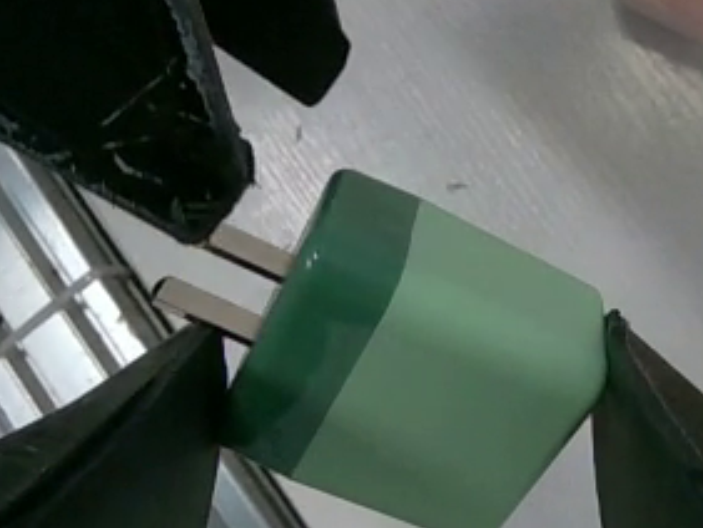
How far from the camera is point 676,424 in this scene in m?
0.098

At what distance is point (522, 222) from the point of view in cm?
31.5

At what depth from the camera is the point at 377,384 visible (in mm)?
129

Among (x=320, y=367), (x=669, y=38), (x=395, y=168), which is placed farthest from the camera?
(x=395, y=168)

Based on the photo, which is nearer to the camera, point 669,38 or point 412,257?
point 412,257

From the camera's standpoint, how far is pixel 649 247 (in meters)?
0.303

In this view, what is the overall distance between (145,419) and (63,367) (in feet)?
0.869

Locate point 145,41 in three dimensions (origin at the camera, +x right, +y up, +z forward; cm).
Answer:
(-2.2, 2.5, 10.9)

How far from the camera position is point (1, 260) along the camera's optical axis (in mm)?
370

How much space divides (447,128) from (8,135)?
8.70 inches

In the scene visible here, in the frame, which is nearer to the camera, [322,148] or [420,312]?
[420,312]

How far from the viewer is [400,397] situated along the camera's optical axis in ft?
0.424

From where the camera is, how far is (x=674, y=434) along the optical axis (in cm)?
9.6

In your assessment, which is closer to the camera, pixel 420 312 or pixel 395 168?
pixel 420 312

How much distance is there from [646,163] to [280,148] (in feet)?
0.406

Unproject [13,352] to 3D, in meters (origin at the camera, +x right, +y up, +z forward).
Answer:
(-0.122, -0.032, 0.368)

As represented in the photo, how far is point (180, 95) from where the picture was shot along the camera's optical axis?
0.368 feet

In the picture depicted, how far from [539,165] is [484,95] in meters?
0.030

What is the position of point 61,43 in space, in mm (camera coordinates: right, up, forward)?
(-32, 24, 110)

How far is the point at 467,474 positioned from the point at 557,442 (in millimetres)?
13

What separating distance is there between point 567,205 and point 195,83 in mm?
218

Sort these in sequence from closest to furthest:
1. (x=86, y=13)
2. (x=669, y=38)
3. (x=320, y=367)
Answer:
(x=86, y=13) → (x=320, y=367) → (x=669, y=38)

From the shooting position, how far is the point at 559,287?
13.6 centimetres
